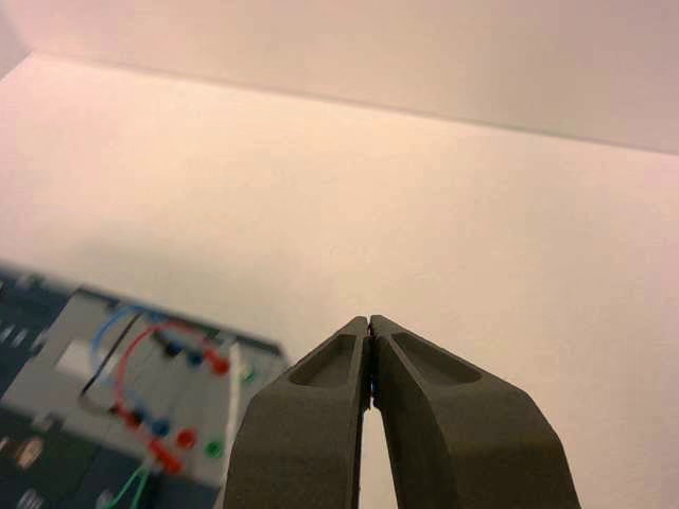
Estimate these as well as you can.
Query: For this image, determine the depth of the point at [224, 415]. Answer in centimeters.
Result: about 33.5 centimeters
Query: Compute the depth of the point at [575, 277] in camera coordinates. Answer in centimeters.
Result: about 47.1 centimeters
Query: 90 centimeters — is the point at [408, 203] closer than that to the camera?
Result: yes
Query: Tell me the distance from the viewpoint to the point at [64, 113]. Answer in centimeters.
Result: about 69.4 centimeters
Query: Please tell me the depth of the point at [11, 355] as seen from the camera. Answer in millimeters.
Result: about 378 millimeters
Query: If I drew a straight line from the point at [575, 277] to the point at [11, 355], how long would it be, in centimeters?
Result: about 53.5 centimeters
